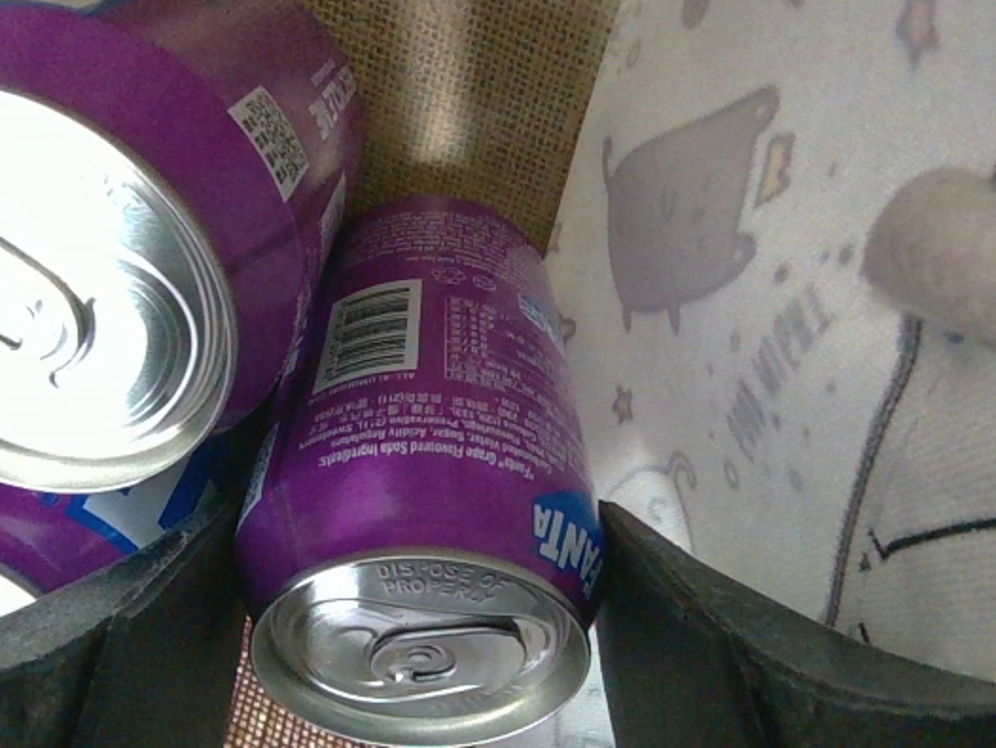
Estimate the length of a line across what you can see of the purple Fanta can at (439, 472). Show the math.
Actual span ~ 5.4 cm
Edges: (246, 496), (585, 455)
Apparent span = sqrt((585 - 246)**2 + (496 - 455)**2) = 341 px
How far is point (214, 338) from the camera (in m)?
0.092
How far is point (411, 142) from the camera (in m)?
0.186
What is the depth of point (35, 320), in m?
0.090
